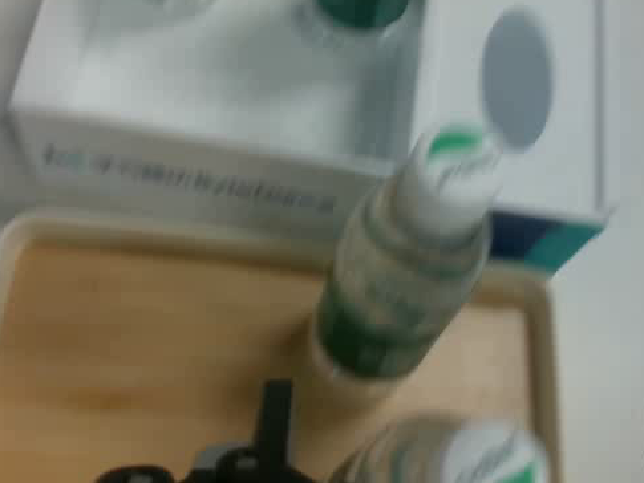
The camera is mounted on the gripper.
Input: Point to a wooden tray, then give the depth in meters.
Output: 109,366, 0.41 metres
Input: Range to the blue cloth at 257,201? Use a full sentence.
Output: This photo doesn't show any blue cloth.
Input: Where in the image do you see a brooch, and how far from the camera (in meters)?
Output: I can't tell, because I don't see any brooch.
Input: How far does the spot at 526,419 lie from the point of view of this shot? Use a full sentence.
Output: The range from the camera to the spot at 526,419 is 0.43 metres.
Input: Quick one: depth of the white box at 308,116? Use a full sentence.
Output: From the lens, the white box at 308,116 is about 0.49 metres away.
